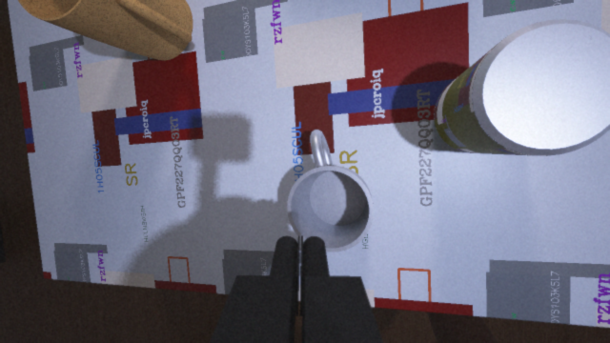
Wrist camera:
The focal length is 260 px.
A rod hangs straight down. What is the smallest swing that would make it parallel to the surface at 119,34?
roughly 2°
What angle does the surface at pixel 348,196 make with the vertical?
roughly 90°
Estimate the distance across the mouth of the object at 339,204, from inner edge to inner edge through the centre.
roughly 68 millimetres
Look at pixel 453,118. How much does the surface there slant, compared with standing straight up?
roughly 0°
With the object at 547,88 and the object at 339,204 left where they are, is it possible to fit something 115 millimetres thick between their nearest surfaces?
nope
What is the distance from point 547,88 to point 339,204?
roughly 185 millimetres
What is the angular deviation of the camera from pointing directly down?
roughly 15°
